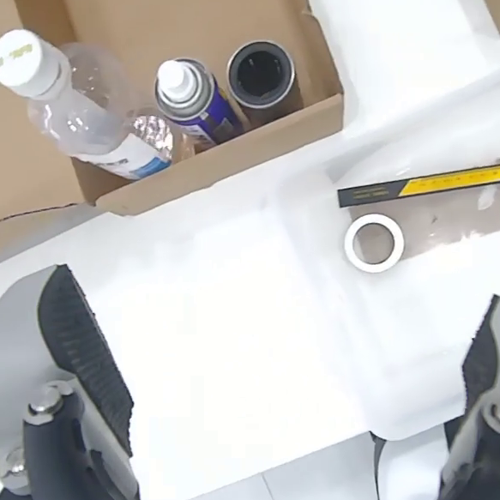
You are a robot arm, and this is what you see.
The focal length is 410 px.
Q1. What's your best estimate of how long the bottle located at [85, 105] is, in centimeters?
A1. 13 cm.

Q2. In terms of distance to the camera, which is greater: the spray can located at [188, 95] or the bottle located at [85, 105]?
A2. The spray can.

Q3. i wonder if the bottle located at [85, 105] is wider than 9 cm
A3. No.

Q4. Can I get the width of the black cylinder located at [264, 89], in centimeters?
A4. 5 cm.

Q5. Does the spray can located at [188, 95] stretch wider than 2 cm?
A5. Yes.

